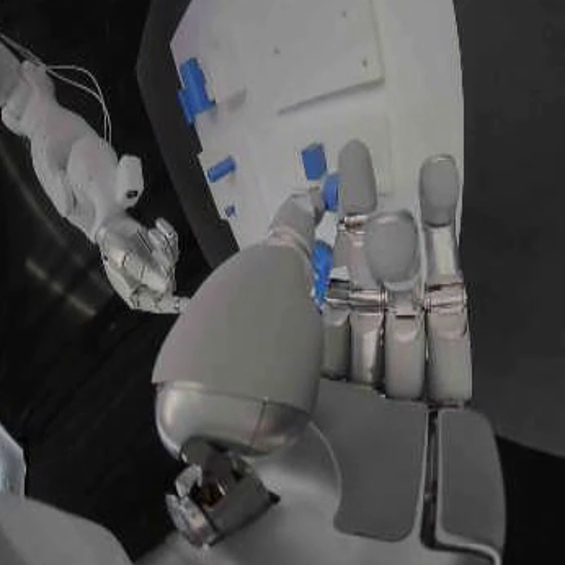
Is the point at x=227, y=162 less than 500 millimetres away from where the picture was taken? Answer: yep
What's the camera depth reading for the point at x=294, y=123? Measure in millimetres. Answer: 180 millimetres
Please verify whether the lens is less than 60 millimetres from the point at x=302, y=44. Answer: nope
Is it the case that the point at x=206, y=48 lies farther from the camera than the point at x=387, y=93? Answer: yep
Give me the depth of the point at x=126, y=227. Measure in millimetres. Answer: 266 millimetres
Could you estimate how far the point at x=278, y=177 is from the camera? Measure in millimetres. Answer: 237 millimetres
